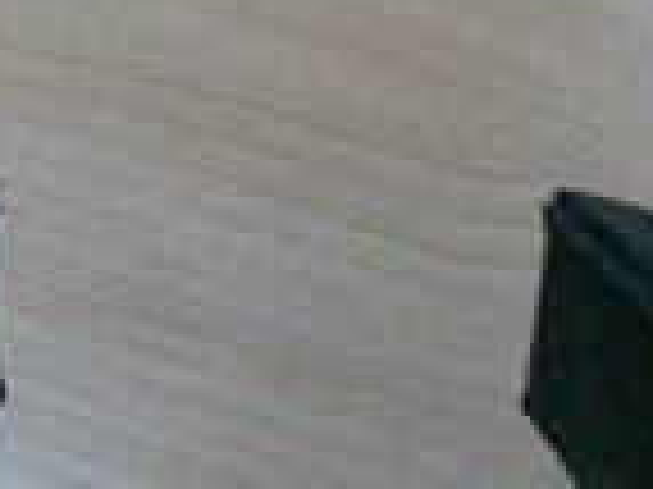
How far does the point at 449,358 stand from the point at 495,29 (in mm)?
77

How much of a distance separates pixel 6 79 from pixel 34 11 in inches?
0.74

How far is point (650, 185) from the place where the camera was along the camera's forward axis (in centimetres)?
18.8

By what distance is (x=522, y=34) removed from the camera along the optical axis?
20.6 cm

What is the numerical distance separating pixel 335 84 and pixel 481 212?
3.7cm

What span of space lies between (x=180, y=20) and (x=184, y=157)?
0.035 m

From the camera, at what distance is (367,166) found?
181 mm

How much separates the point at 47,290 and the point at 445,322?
0.064 m

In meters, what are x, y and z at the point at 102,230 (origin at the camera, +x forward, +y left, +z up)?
(0.165, 0.038, 0.002)

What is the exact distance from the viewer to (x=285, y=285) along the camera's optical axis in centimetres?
16.5

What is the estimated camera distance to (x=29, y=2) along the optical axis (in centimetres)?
19.2

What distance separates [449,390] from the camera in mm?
159

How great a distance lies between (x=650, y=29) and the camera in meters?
0.212

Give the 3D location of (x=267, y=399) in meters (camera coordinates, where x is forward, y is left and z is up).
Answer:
(0.153, 0.010, -0.024)

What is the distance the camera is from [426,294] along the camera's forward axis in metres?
0.168

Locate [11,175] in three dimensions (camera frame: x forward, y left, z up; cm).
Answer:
(16.8, 5.5, 1.2)

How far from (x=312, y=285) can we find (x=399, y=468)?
0.108 feet

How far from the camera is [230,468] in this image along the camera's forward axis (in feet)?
0.479
